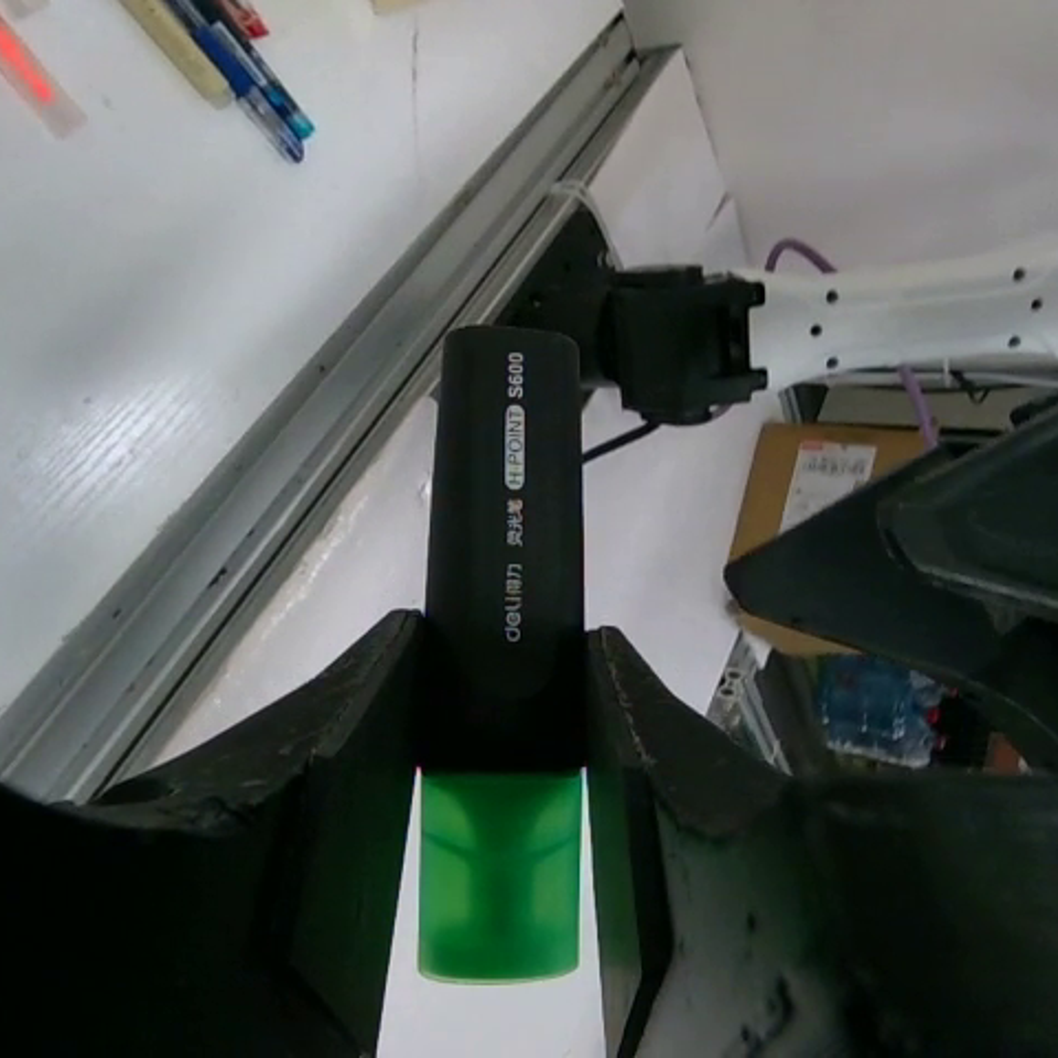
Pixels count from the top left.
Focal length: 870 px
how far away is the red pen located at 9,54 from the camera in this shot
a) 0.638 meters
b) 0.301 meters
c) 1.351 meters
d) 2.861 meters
b

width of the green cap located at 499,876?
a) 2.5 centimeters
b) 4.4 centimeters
a

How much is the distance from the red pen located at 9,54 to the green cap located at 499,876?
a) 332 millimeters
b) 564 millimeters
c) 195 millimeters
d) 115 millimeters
a

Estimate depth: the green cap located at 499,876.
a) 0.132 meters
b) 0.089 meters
a

